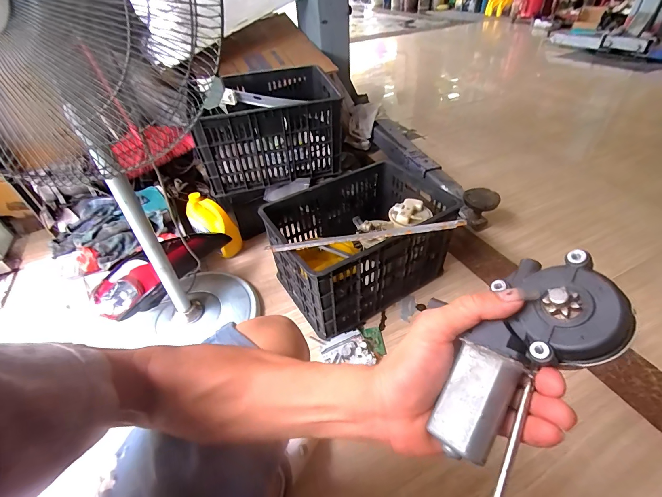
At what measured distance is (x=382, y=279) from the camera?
34.36 inches

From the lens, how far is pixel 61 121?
48.8 cm

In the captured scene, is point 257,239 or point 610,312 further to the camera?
point 257,239

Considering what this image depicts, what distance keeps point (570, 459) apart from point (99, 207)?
4.728ft

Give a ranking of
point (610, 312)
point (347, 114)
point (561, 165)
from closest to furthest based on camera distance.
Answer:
1. point (610, 312)
2. point (561, 165)
3. point (347, 114)

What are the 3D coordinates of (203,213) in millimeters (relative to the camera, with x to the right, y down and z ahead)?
(-455, -123, 1127)

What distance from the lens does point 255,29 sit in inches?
58.63

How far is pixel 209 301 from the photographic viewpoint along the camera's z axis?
973 millimetres

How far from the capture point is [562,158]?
165.4cm

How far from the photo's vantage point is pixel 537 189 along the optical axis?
1.421 m

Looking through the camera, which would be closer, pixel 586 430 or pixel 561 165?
pixel 586 430

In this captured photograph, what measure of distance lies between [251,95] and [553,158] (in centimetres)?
153.0

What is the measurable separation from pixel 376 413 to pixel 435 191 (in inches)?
33.28

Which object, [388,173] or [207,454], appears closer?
[207,454]

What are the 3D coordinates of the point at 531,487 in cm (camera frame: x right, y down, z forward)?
(40.0, 47.7, 63.0)

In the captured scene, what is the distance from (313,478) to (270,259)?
702 mm

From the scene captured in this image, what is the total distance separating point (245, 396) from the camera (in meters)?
0.264

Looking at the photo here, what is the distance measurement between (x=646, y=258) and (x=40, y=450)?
1.517 metres

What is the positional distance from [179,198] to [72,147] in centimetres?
73.2

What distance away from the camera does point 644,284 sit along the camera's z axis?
978mm

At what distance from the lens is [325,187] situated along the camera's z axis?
40.55 inches

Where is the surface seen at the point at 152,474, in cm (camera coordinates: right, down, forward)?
(-17.6, 22.3, 31.1)

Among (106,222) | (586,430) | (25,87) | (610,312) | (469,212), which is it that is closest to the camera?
(610,312)
